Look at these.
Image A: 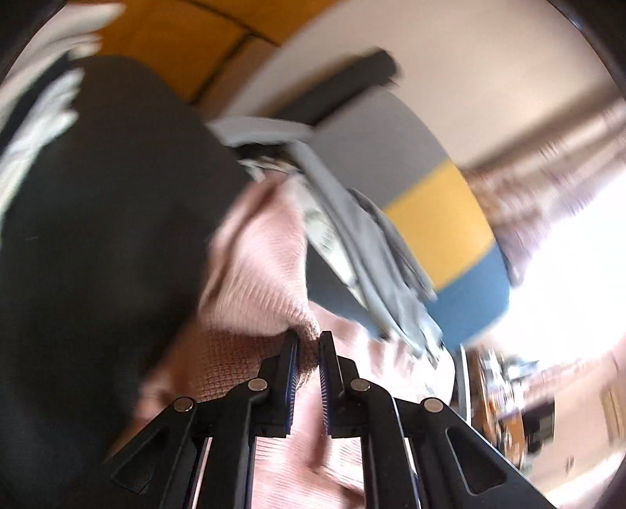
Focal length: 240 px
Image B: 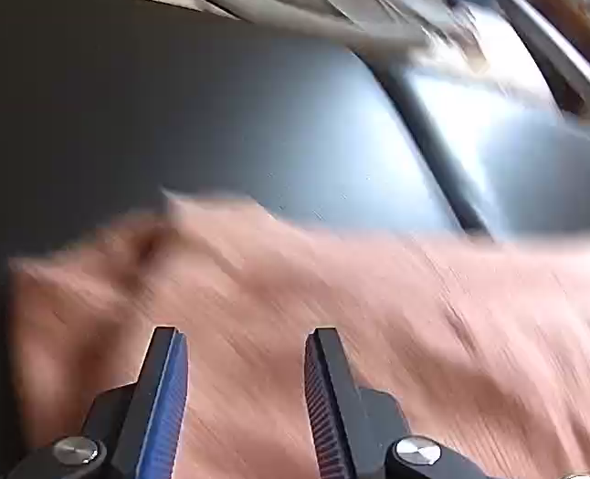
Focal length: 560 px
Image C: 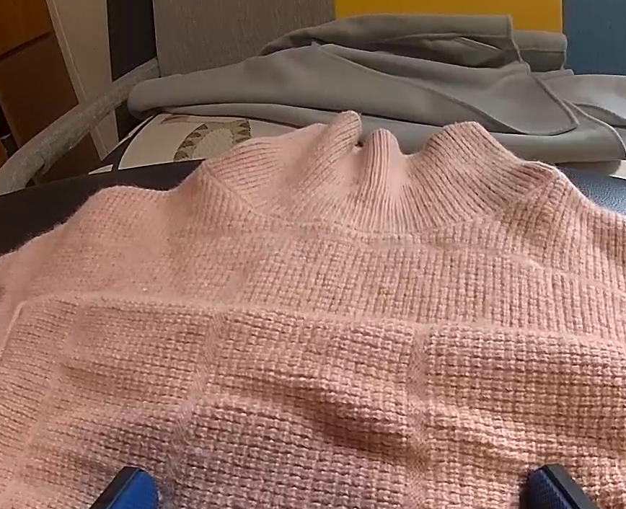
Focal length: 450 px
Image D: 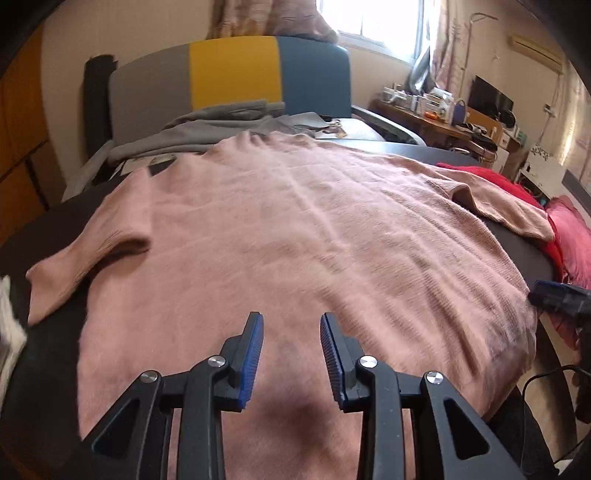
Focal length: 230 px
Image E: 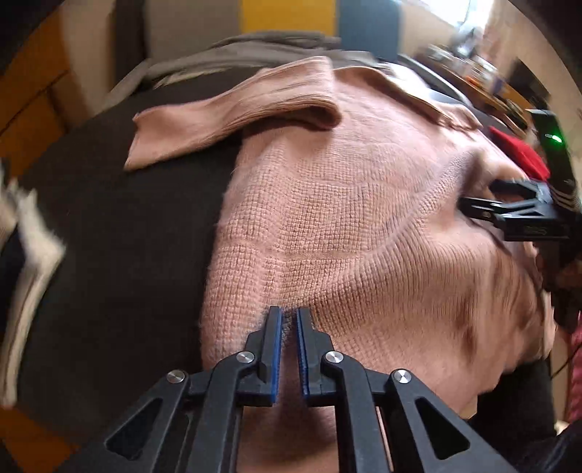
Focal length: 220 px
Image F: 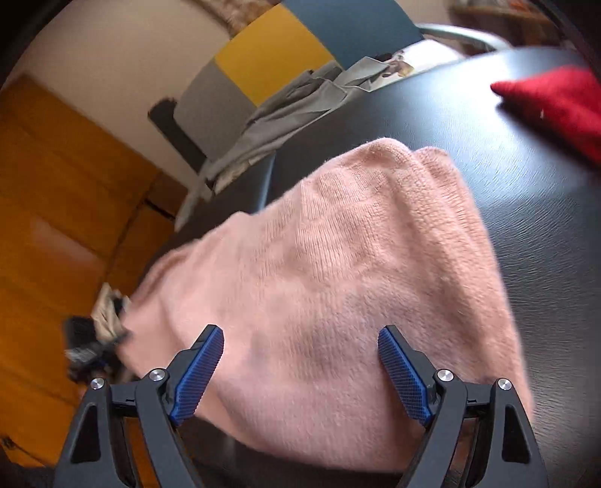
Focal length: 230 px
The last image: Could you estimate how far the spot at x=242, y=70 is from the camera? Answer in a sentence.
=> It's 0.670 m away.
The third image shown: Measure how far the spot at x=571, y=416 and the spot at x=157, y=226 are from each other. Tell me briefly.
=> Around 0.188 m, point to point.
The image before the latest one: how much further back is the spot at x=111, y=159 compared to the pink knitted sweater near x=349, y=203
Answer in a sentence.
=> That's about 0.065 m.
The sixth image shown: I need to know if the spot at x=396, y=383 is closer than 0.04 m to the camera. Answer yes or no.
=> No.
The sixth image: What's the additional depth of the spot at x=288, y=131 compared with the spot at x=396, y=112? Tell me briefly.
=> 0.408 m behind.
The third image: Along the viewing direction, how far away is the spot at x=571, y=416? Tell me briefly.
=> Approximately 0.099 m.
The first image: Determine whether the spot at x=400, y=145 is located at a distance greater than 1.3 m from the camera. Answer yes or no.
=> No.
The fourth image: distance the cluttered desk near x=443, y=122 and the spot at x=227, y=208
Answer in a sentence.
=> It comes to 1.660 m.
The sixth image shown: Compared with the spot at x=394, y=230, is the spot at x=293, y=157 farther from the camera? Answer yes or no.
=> Yes.
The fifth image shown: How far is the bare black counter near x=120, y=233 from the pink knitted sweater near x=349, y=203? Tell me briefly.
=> About 0.190 m apart.
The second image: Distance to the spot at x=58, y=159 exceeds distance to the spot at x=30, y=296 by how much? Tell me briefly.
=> 0.073 m, approximately.
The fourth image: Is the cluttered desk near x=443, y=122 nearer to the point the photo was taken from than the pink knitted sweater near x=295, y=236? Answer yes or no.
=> No.
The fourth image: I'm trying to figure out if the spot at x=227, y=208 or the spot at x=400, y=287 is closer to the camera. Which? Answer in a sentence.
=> The spot at x=400, y=287 sits closer.
